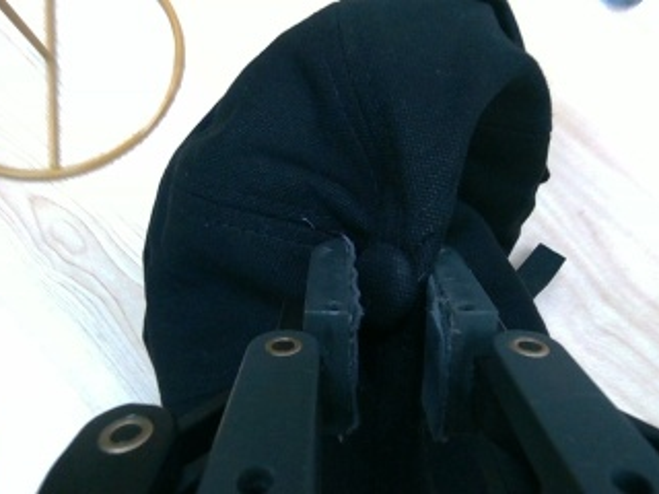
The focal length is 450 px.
(1) Tell me the distance between the camera and the surface at (209, 311). Answer in centimetres.
Solution: The depth is 12.9 cm.
(2) Please tell me the depth of the surface at (643, 295) as seen from the camera. Answer in centimetres.
Solution: 25.7 cm or so.
(3) Estimate the distance from the camera to the surface at (622, 186). Answer in centimetres.
Solution: I'd estimate 27.2 cm.
(4) The surface at (116, 250): less than 14 cm from camera? Answer yes or no.
Solution: No
